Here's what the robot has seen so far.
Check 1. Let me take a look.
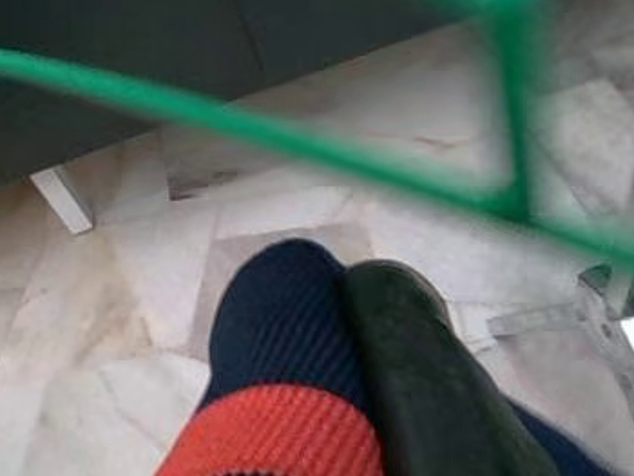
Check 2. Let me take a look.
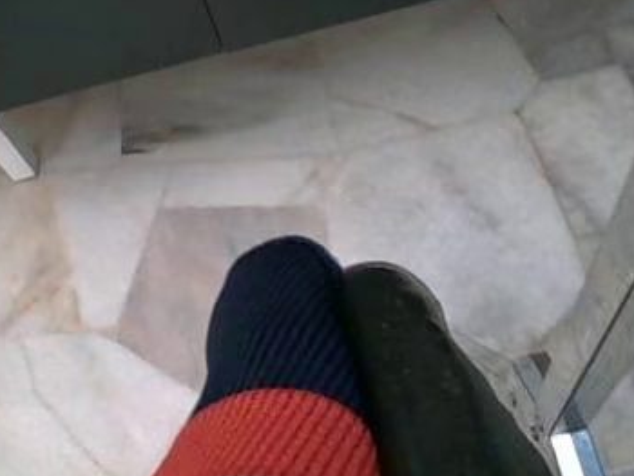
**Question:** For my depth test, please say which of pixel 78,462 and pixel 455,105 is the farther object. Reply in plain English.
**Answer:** Of pixel 78,462 and pixel 455,105, the one sitting further away is pixel 455,105.

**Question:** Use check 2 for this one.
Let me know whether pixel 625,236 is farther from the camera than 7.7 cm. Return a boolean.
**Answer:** True

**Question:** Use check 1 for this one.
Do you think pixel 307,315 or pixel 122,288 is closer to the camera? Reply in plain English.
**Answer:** Of the two, pixel 307,315 and pixel 122,288, the one nearest the camera is pixel 307,315.

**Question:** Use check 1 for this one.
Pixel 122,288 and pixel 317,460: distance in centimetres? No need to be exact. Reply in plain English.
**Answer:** As the crow flies, pixel 122,288 to pixel 317,460 is 105 cm.

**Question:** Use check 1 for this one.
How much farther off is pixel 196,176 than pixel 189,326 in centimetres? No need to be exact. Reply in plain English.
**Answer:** With pixel 189,326 set to zero depth, pixel 196,176 sits at 19 cm.

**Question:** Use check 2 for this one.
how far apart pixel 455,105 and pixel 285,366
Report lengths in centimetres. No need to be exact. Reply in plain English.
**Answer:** Pixel 285,366 lies at a distance from pixel 455,105 of about 94 cm.

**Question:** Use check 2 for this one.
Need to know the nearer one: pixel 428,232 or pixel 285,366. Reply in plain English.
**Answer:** Between pixel 428,232 and pixel 285,366, the one that comes first in depth is pixel 285,366.

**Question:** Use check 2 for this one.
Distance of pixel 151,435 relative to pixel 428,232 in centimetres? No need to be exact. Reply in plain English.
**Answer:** In the real scene, pixel 428,232 and pixel 151,435 are separated by 39 cm, point to point.

